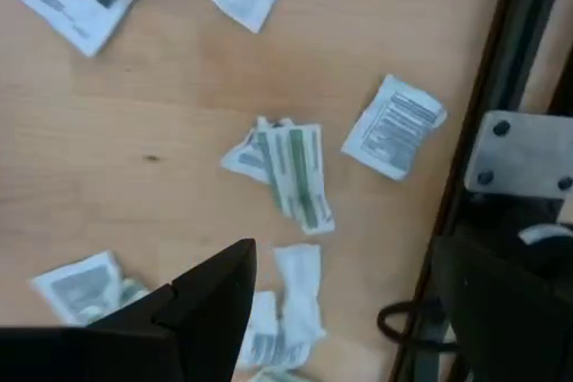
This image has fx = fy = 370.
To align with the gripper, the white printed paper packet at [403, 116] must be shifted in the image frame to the left.
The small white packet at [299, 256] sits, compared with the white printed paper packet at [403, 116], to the left in the photo.
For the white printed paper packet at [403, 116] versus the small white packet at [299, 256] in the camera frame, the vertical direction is up.
